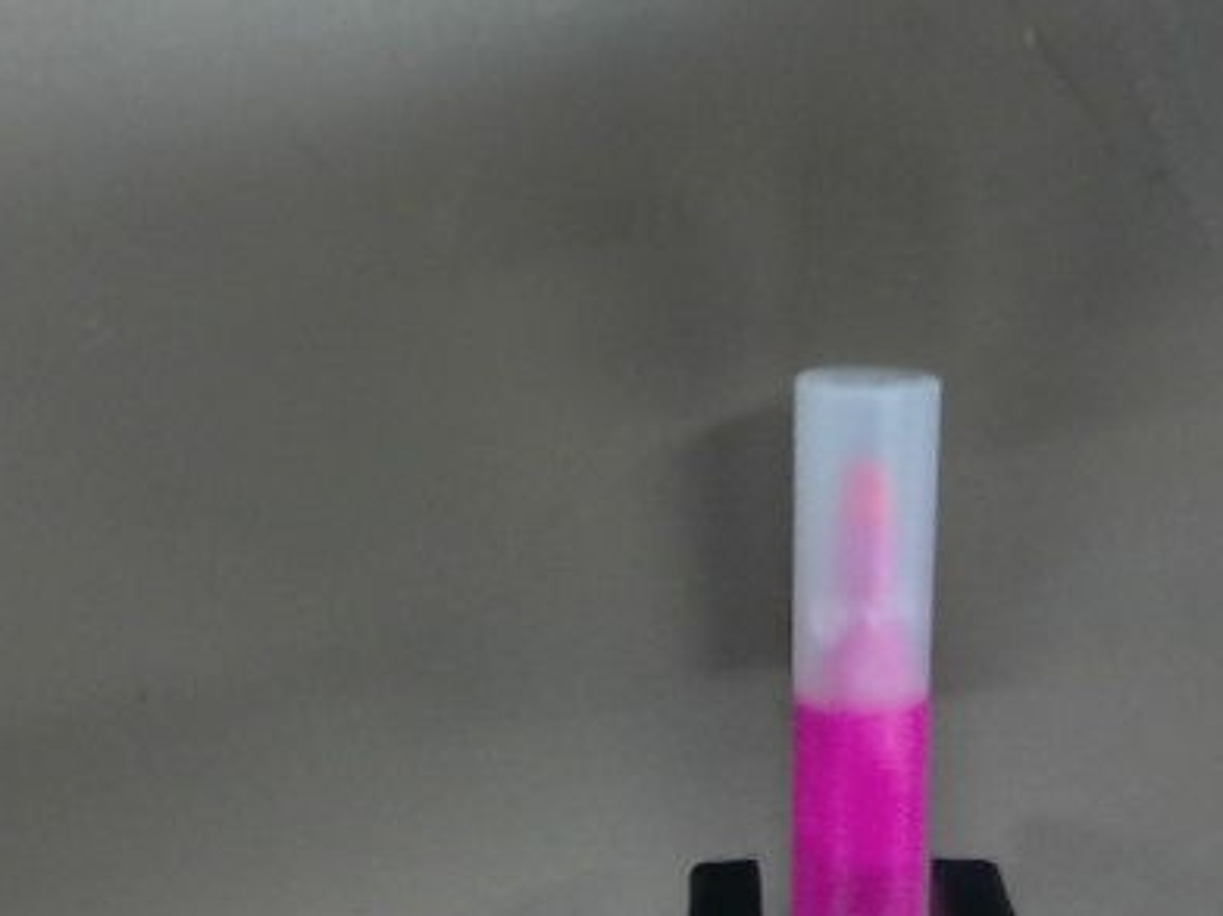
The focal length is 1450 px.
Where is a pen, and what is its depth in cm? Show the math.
Location: (864, 739)
Edges: (794, 771), (928, 773)
Size in pixels = √((928 - 794)² + (773 - 771)²) = 134 px
Real size ≈ 1.5 cm
Depth = focal length × real size / size in pixels = 1450 × 1.5 / 134 = 16.2 cm
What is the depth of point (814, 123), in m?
0.16
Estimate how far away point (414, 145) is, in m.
0.17
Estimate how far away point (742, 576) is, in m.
0.17
